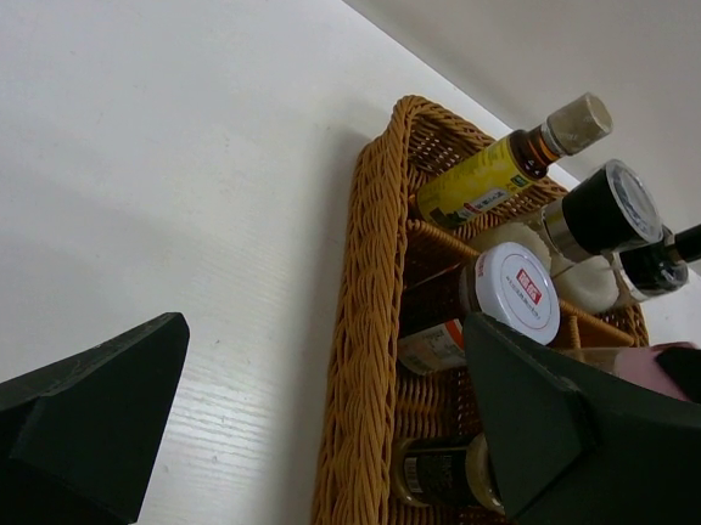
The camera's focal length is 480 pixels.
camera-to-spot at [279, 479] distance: 9.8 inches
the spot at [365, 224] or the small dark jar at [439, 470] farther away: the spot at [365, 224]
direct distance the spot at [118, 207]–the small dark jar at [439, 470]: 8.8 inches
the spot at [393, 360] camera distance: 9.8 inches
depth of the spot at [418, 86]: 19.1 inches
